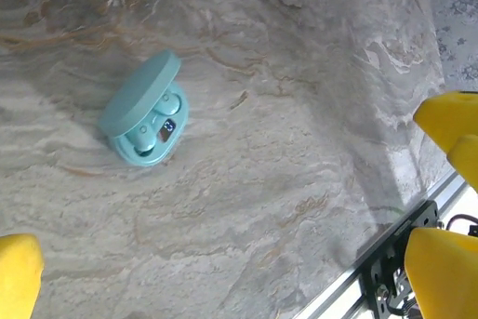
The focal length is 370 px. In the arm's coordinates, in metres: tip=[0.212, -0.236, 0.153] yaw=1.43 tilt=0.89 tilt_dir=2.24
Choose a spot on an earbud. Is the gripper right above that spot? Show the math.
Earbud: at (167, 106)
Going straight down, the gripper lands at: (55, 207)
Offset right in the image ~ 0.056 m
Offset up in the image ~ 0.059 m
Image right, in the arm's axes = (cos(yaw), sin(yaw)) = (cos(1.43), sin(1.43)) = (0.140, 0.990)
Image up, in the arm's axes = (-sin(yaw), cos(yaw)) = (-0.990, 0.140)
Move = offset right * image right + offset up * image up = 0.056 * (0.140, 0.990) + 0.059 * (-0.990, 0.140) = (-0.051, 0.064) m
Goal = tip + move = (0.212, -0.236) + (-0.051, 0.064) = (0.161, -0.172) m
Length of the move = sqrt((-0.051)**2 + 0.064**2) = 0.082 m
Lined up (within 0.02 m)? 0.082 >= 0.02, so no
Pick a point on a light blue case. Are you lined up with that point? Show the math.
Light blue case: at (130, 109)
Going straight down, the gripper lands at: (55, 207)
Offset right in the image ~ 0.020 m
Offset up in the image ~ 0.050 m
Image right, in the arm's axes = (cos(yaw), sin(yaw)) = (cos(1.43), sin(1.43)) = (0.140, 0.990)
Image up, in the arm's axes = (-sin(yaw), cos(yaw)) = (-0.990, 0.140)
Move = offset right * image right + offset up * image up = 0.020 * (0.140, 0.990) + 0.050 * (-0.990, 0.140) = (-0.047, 0.027) m
Goal = tip + move = (0.212, -0.236) + (-0.047, 0.027) = (0.165, -0.209) m
Length of the move = sqrt((-0.047)**2 + 0.027**2) = 0.054 m
Lined up (within 0.02 m)? 0.054 >= 0.02, so no
